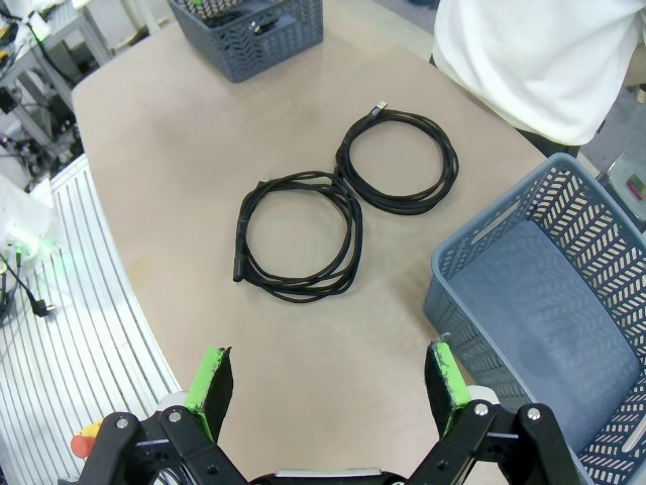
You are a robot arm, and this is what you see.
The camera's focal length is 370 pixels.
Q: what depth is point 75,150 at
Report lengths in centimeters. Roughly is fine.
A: 159 centimeters
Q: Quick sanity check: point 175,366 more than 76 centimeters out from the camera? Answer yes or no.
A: no
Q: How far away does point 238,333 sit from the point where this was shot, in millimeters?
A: 413 millimeters
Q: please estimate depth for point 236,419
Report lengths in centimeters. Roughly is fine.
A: 37 centimeters
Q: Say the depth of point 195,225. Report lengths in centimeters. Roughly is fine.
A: 48 centimeters
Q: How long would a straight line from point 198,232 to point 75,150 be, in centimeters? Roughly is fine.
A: 168 centimeters
